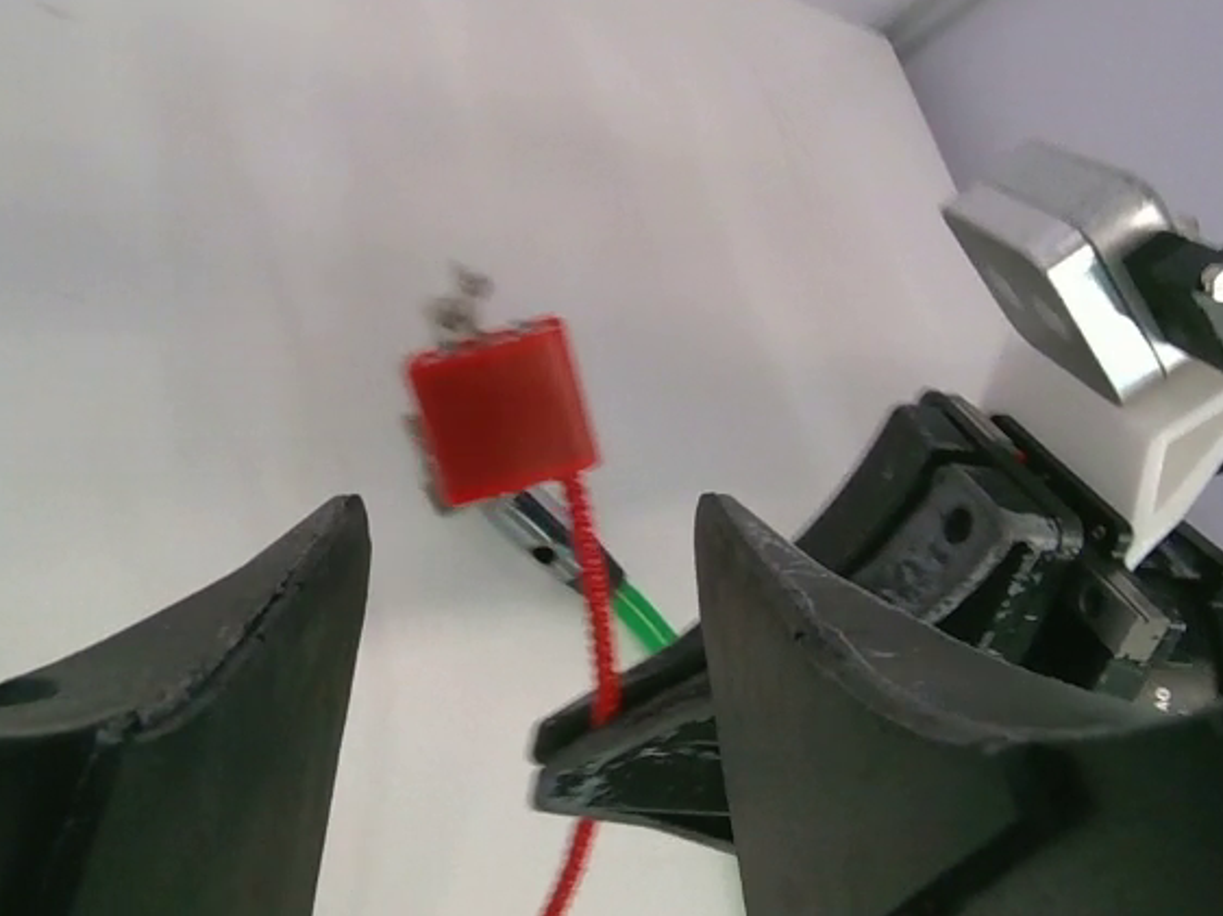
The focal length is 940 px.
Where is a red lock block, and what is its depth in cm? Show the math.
Position in the image: (497, 392)
Endpoints: (423, 433), (583, 391)
Apparent size = √((583 − 423)² + (433 − 391)²) = 165 px
True size ≈ 3.1 cm
Distance = focal length × true size ÷ apparent size = 940 × 3.1 ÷ 165 = 17.7 cm
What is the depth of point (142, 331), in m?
0.301
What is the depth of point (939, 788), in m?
0.059
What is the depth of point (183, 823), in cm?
7.3
